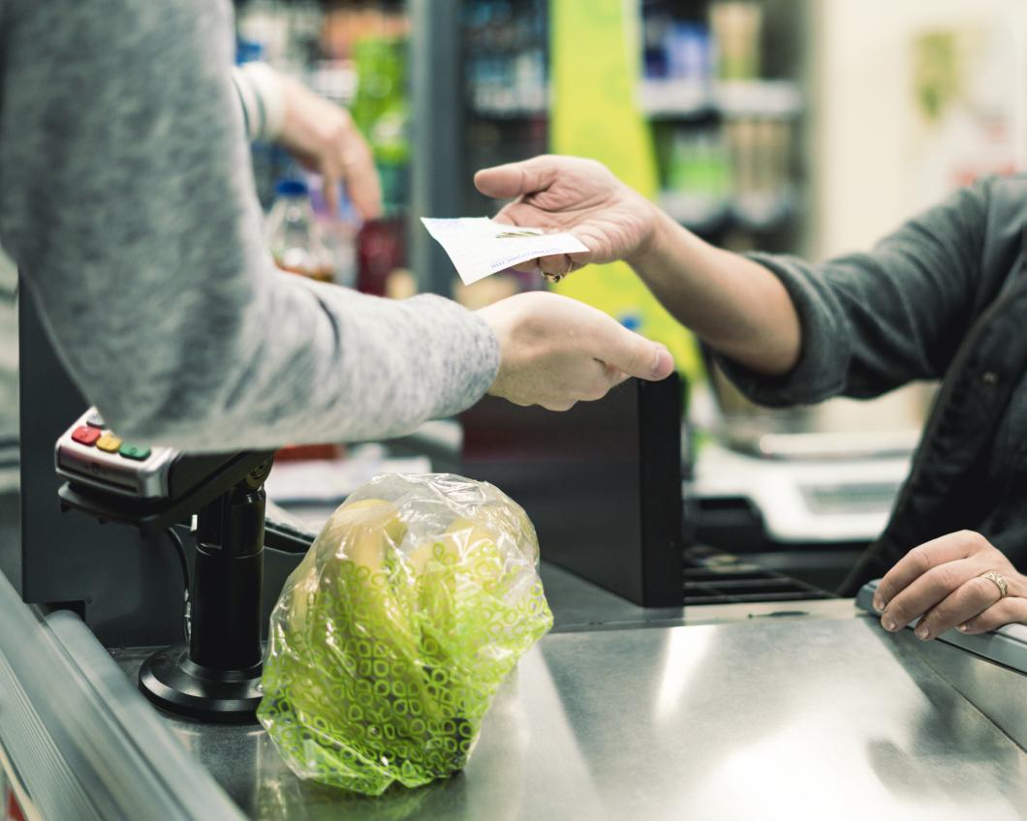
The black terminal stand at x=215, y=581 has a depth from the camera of 1218 mm.
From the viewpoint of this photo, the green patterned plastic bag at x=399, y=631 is 1120 mm away.
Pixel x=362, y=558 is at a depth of 1140 mm.
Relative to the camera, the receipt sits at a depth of 1350 mm.
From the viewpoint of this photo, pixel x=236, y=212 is 1004 mm away.
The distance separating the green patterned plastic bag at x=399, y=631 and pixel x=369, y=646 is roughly 21 mm.
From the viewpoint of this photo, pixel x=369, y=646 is 1120 mm away.
